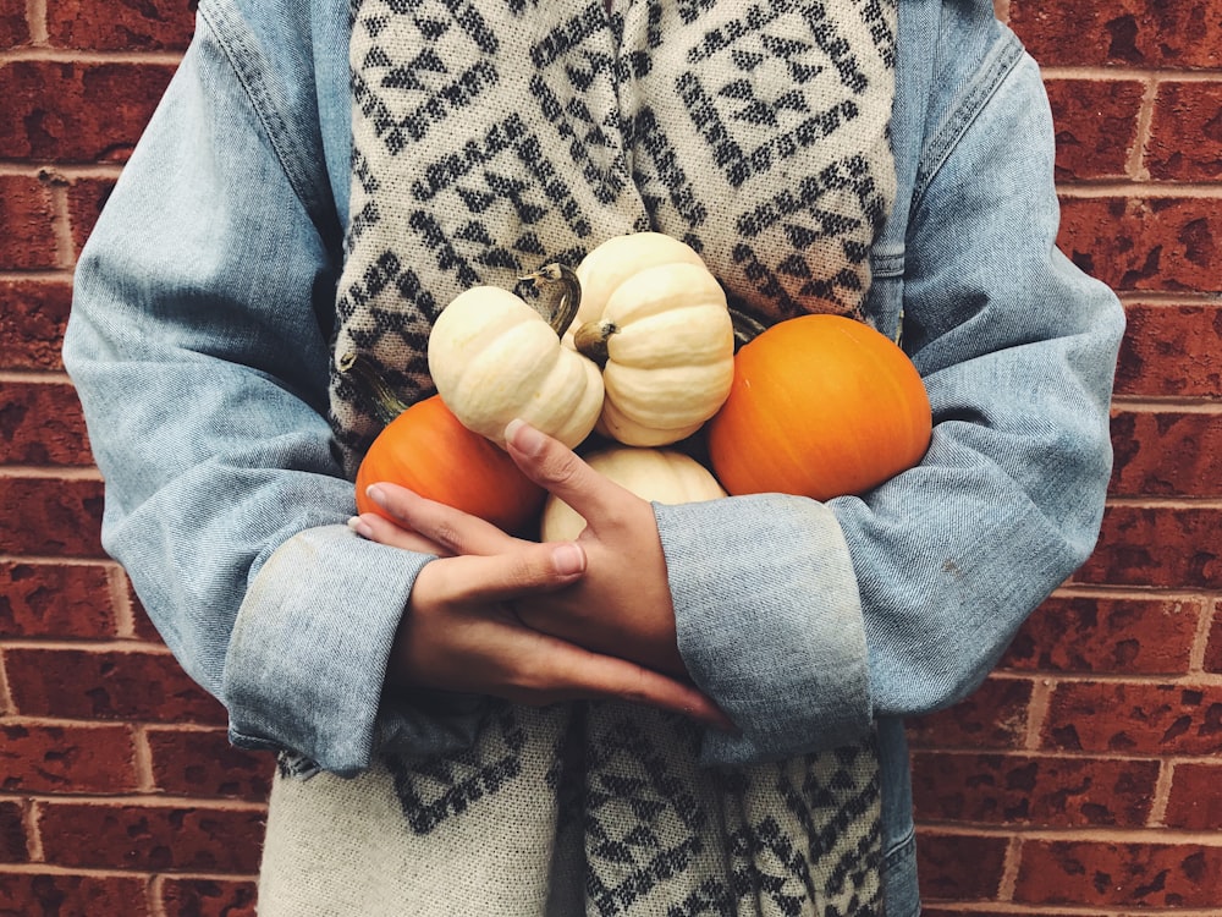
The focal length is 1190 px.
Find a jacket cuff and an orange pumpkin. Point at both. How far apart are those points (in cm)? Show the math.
Jacket cuff: at (769, 624), depth ~ 56.5 cm
Orange pumpkin: at (820, 411), depth ~ 59.5 cm
Gap across the image ~ 10.6 cm
Depth gap = 59.5 - 56.5 = 3.0 cm
Total distance = sqrt(gap across the image**2 + depth gap**2) = sqrt(10.6**2 + 3.0**2) = 11.0 cm
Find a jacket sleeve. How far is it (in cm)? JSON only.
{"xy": [235, 421], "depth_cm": 63.1}
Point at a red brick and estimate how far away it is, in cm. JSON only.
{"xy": [1033, 789], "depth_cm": 103.8}
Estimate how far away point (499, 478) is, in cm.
60.7
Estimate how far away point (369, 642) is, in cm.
56.5
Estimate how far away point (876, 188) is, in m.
0.616
